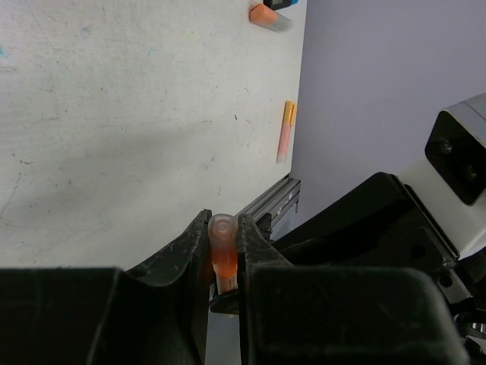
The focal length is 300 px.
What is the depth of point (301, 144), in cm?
72.1
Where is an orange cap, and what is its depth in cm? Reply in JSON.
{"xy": [262, 15], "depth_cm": 38.2}
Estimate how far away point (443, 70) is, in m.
0.552
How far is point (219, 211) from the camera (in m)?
0.423
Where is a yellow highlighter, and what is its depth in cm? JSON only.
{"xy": [291, 106], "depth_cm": 57.0}
